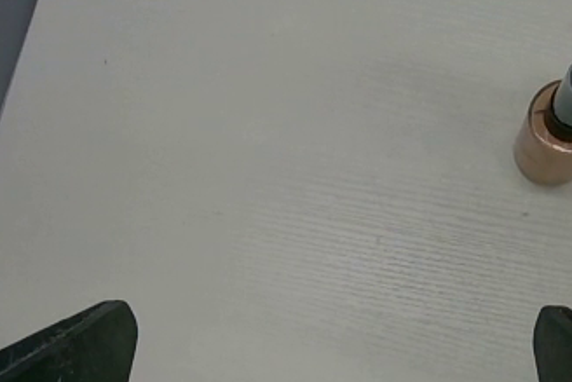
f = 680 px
(1) Does the tan round bottle at pixel (569, 119) lie on the left-hand or right-hand side of the gripper?
Solution: right
(2) From the fingertips, how far forward (along the gripper axis) is the tan round bottle at pixel (569, 119) in inches? No need to be exact. Digits only.
Solution: 5
